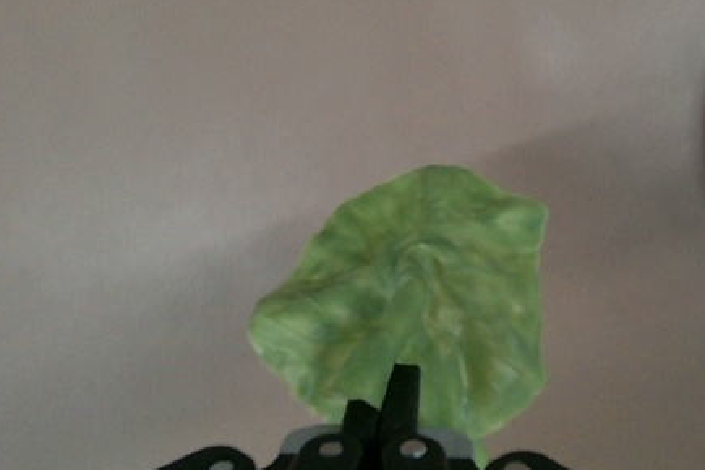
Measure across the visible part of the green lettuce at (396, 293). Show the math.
Physical size ≈ 7.5 cm
Opposite edges: (285, 280), (540, 312)
Size in the image = √((540 − 285)² + (312 − 280)²) = 257 px
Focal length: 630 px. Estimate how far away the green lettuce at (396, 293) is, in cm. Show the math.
Distance from the camera = focal length × physical size ÷ size in the image = 630 × 7.5 ÷ 257 = 18.4 cm
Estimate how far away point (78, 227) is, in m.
0.410
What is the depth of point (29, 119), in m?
0.407
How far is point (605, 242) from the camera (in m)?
0.400
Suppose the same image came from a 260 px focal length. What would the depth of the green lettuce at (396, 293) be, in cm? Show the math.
Distance from the camera = focal length × physical size ÷ size in the image = 260 × 7.5 ÷ 257 = 7.6 cm
